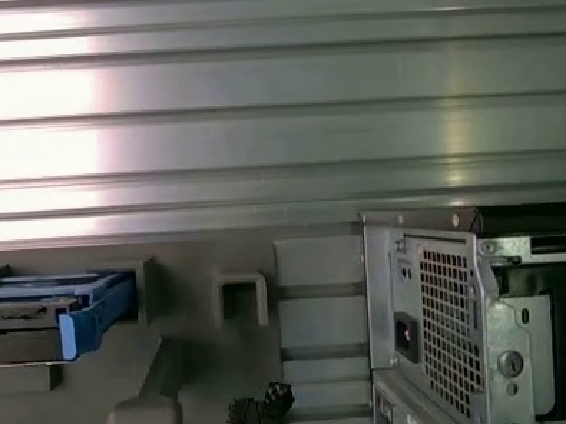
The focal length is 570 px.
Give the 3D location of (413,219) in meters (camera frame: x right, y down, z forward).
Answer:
(0.061, 0.004, 0.277)

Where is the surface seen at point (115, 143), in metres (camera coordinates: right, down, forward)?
(-0.110, -0.045, 0.361)

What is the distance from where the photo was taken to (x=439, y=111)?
1.267 feet

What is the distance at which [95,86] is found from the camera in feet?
1.181

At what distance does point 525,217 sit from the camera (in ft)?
0.699

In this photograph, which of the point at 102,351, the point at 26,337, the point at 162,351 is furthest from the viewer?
the point at 102,351

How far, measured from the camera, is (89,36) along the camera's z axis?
0.360 meters

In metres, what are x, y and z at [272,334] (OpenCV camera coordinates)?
(-0.007, 0.078, 0.366)

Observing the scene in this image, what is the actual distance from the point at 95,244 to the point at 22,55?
134mm

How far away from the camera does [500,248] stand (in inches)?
8.42

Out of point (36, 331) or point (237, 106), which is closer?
point (36, 331)

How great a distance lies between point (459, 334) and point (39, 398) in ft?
0.830

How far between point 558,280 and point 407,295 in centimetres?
12.6

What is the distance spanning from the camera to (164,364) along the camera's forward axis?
29.9 cm

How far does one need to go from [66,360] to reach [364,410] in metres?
0.231

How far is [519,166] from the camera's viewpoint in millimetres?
392

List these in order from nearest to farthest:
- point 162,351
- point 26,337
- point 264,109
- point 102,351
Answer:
point 26,337
point 162,351
point 102,351
point 264,109

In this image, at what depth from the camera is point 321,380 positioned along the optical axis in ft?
1.230

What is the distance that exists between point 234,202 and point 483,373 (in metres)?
0.199

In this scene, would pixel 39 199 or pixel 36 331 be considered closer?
pixel 36 331

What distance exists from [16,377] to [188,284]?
0.397ft

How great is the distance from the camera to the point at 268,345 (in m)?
0.366

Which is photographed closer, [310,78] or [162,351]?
[162,351]
